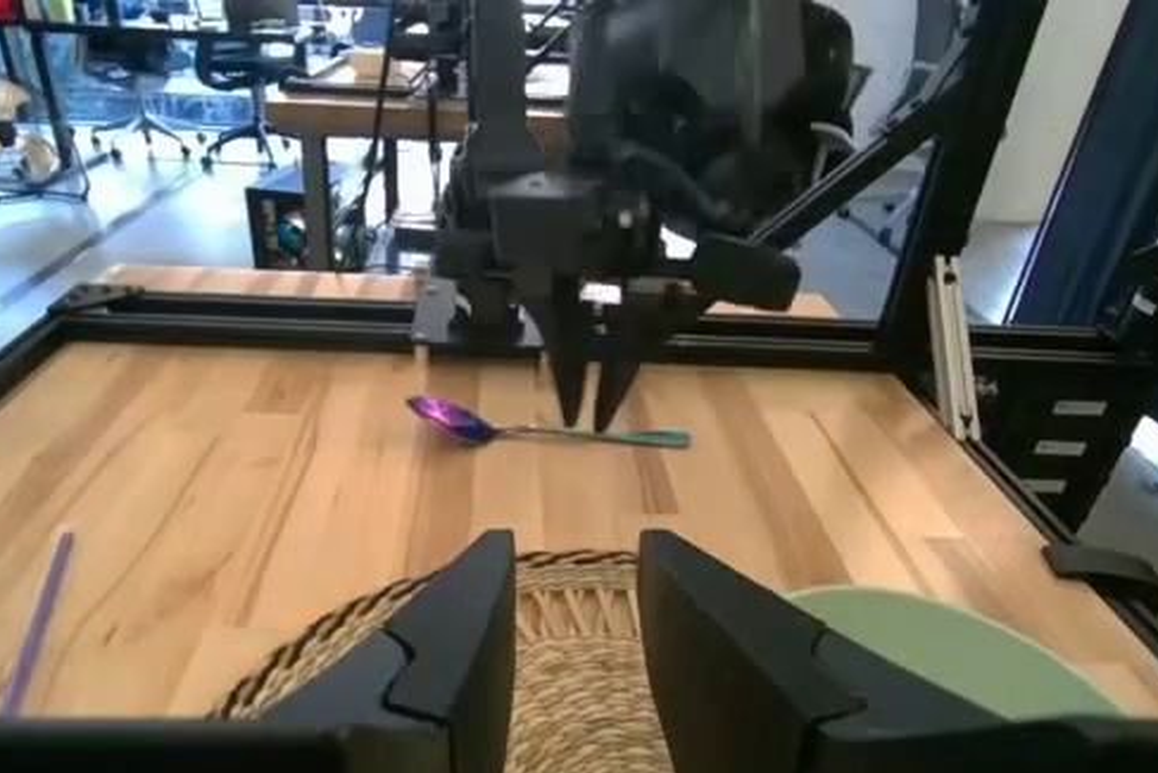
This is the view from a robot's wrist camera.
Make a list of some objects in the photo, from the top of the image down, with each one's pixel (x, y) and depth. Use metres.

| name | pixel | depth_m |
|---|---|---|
| black office chair | [222, 65] | 4.248 |
| black office chair | [141, 65] | 4.233 |
| wooden desk | [312, 120] | 1.839 |
| iridescent metal spoon | [457, 422] | 0.555 |
| light green plate | [973, 657] | 0.317 |

